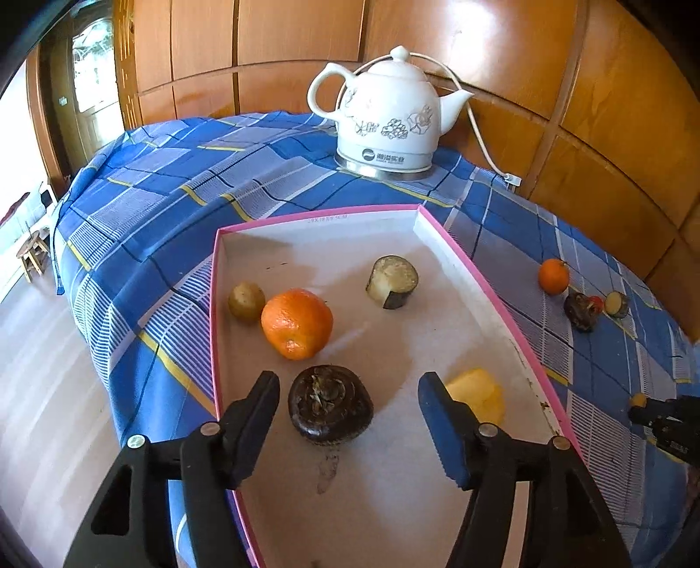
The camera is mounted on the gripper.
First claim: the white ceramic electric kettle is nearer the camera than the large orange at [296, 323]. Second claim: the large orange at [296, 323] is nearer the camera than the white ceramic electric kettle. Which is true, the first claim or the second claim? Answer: the second claim
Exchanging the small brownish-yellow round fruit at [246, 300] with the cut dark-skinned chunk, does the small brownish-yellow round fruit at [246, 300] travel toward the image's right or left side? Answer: right
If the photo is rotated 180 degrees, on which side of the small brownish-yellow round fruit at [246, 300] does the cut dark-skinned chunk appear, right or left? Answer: left
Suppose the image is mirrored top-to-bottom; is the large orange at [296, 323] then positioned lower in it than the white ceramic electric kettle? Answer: no
